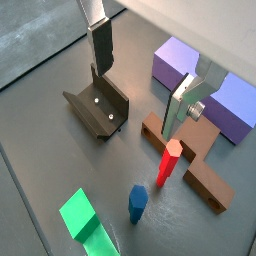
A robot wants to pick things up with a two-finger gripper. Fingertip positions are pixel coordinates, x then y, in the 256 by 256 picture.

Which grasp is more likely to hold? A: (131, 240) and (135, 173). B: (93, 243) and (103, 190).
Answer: A

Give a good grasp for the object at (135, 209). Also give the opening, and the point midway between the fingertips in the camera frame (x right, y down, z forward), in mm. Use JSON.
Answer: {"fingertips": [[121, 198], [153, 211]], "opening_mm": 44, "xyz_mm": [16, 78, 208]}

